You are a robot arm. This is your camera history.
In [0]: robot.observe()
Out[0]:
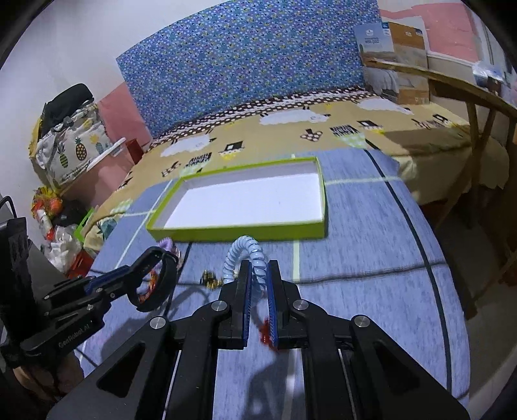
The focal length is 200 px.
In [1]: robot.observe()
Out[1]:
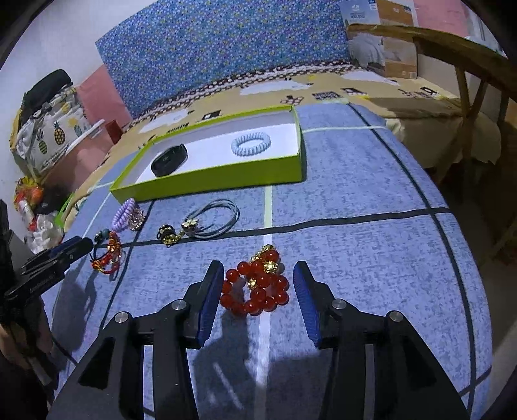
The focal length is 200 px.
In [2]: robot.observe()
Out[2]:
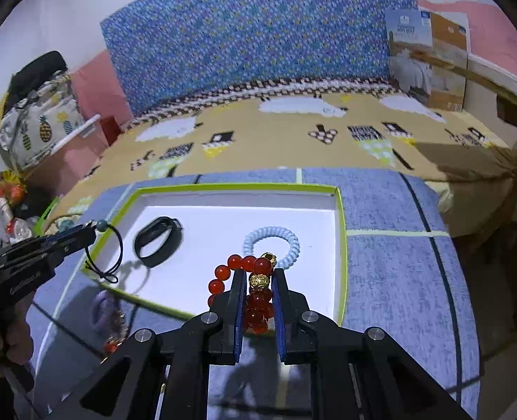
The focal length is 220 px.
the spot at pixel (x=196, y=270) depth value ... 21 cm.
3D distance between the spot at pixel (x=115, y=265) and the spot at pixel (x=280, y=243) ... 20 cm.
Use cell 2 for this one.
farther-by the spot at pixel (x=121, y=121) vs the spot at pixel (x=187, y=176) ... 86 cm.
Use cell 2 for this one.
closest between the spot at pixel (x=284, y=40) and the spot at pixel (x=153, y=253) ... The spot at pixel (x=153, y=253).
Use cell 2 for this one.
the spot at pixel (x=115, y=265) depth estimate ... 22 cm.
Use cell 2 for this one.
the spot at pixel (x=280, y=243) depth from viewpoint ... 22 cm.
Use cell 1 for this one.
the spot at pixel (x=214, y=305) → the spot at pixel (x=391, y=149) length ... 26 cm.
